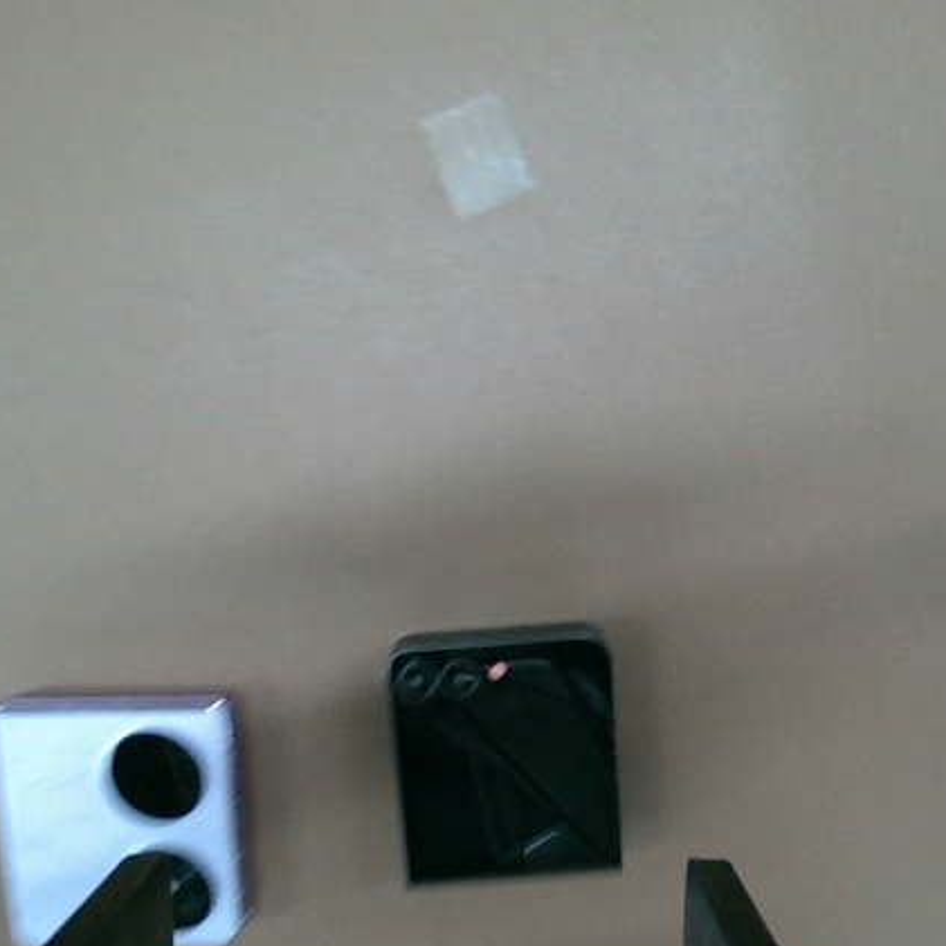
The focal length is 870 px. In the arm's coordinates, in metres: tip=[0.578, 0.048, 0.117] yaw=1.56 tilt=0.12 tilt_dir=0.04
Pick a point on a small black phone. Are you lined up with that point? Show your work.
Small black phone: at (506, 753)
Where the gripper would land: (449, 682)
Error right in the picture ~ 0.016 m
Error up in the picture ~ -0.024 m
Picture right, in the arm's axes = (cos(yaw), sin(yaw)) = (cos(1.56), sin(1.56)) = (0.011, 1.000)
Picture up, in the arm's axes = (-sin(yaw), cos(yaw)) = (-1.000, 0.011)
Move = error right * picture right + error up * picture up = 0.016 * (0.011, 1.000) + (-0.024) * (-1.000, 0.011) = (0.024, 0.016) m
Goal = tip + move = (0.578, 0.048) + (0.024, 0.016) = (0.602, 0.064) m
Length of the move = sqrt(0.024**2 + 0.016**2) = 0.029 m
Lined up (within 0.02 m)? 0.029 >= 0.02, so no
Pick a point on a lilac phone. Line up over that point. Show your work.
Lilac phone: at (117, 812)
Where the gripper would land: (449, 682)
Error right in the picture ~ -0.109 m
Error up in the picture ~ -0.044 m
Picture right, in the arm's axes = (cos(yaw), sin(yaw)) = (cos(1.56), sin(1.56)) = (0.011, 1.000)
Picture up, in the arm's axes = (-sin(yaw), cos(yaw)) = (-1.000, 0.011)
Move = error right * picture right + error up * picture up = -0.109 * (0.011, 1.000) + (-0.044) * (-1.000, 0.011) = (0.043, -0.109) m
Goal = tip + move = (0.578, 0.048) + (0.043, -0.109) = (0.621, -0.061) m
Length of the move = sqrt(0.043**2 + (-0.109)**2) = 0.117 m
Lined up already (within 0.02 m)? 0.117 >= 0.02, so no
